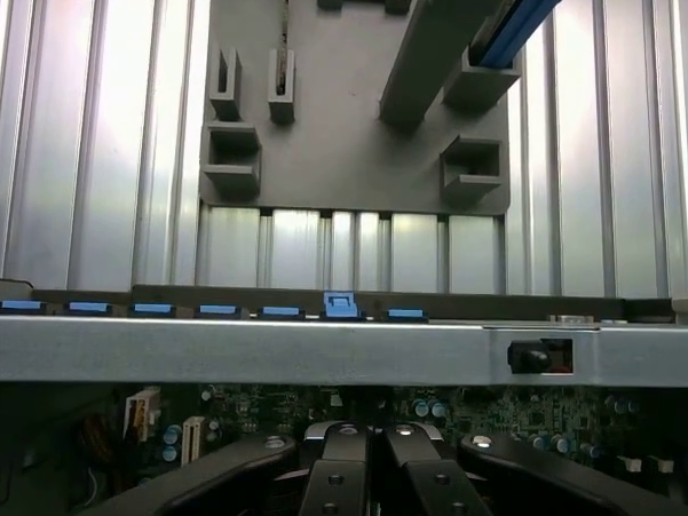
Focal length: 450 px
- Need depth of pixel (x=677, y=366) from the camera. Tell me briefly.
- About 0.13 metres.
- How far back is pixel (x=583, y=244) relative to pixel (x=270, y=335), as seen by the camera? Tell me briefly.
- Estimated 0.19 metres.
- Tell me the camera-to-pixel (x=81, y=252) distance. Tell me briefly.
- The camera is 0.29 metres from pixel (x=81, y=252).
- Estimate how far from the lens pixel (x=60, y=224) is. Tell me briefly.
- Close to 0.29 metres.
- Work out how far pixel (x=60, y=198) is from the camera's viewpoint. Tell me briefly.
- Depth: 0.29 metres.
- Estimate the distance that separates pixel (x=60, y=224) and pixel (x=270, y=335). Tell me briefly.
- Roughly 0.24 metres.
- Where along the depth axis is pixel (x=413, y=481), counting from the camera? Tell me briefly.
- Pixel (x=413, y=481) sits about 0.08 metres away.
